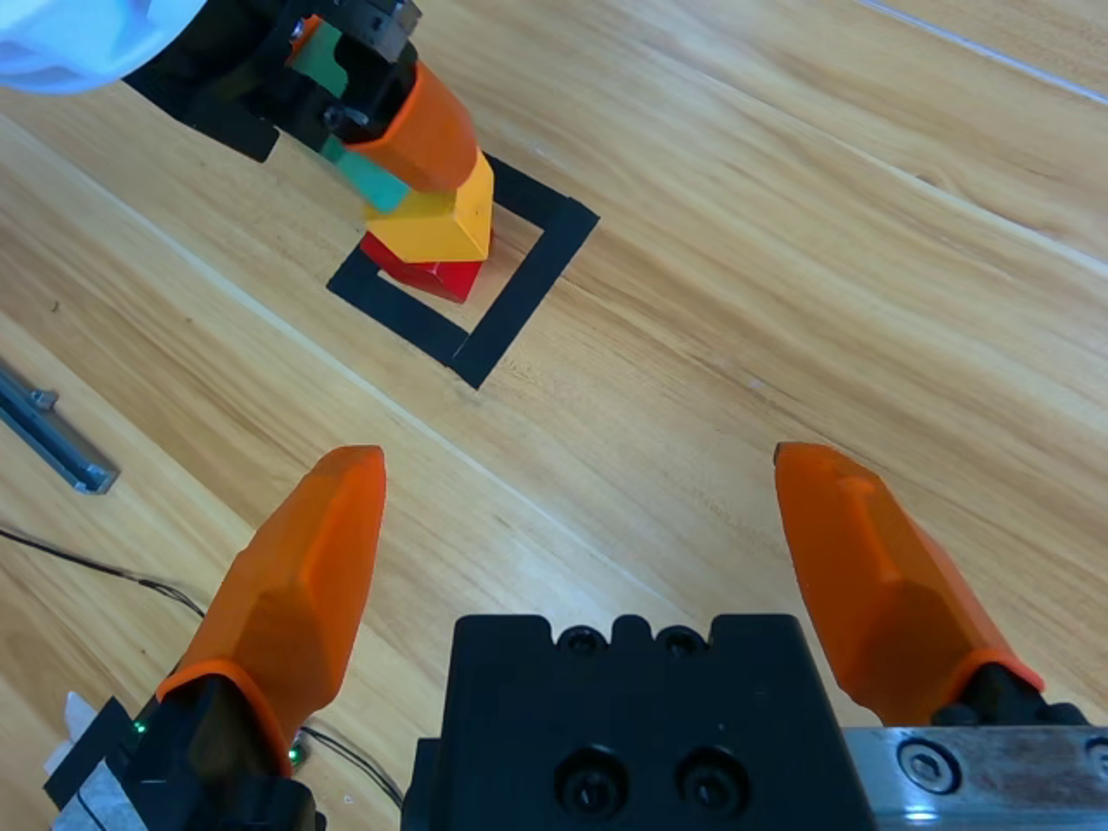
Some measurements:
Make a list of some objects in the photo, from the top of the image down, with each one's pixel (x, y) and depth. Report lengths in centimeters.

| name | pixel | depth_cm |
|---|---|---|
| black tape square | [565, 224] | 32.9 |
| yellow block | [425, 227] | 26.2 |
| red block | [452, 281] | 31.1 |

